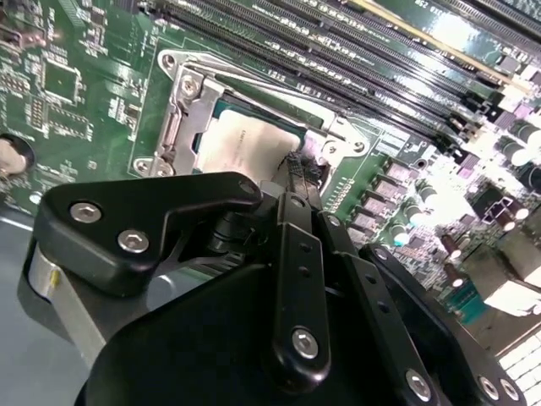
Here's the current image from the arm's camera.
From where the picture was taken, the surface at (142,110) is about 6.2 in away.
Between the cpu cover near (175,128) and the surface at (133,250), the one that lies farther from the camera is the cpu cover near (175,128).
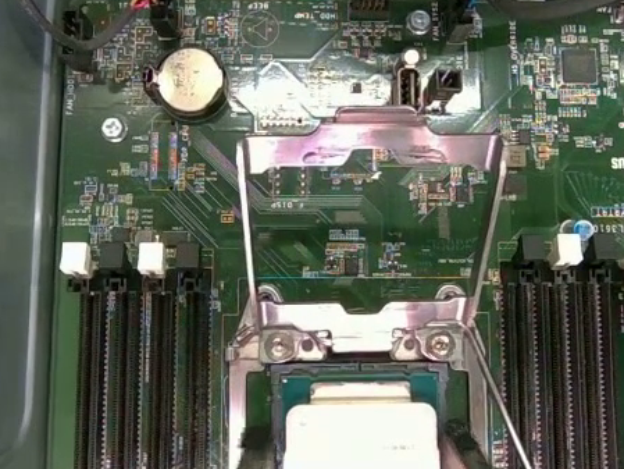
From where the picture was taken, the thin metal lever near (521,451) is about 6.3 in away.
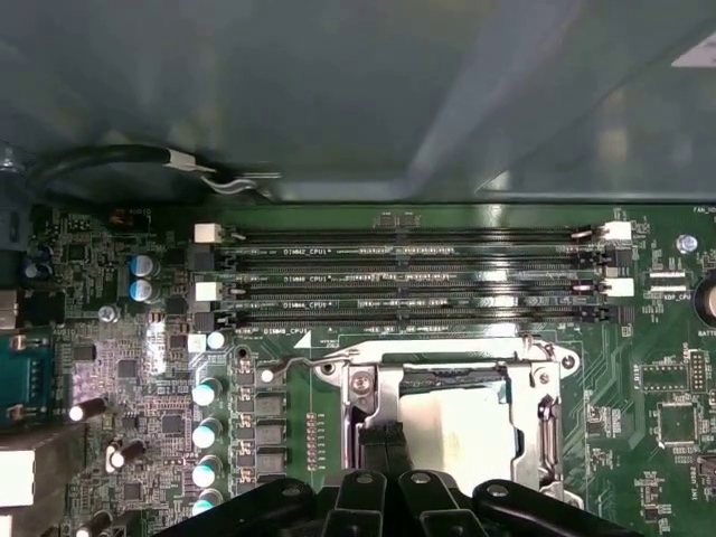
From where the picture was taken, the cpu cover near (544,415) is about 6.6 in away.
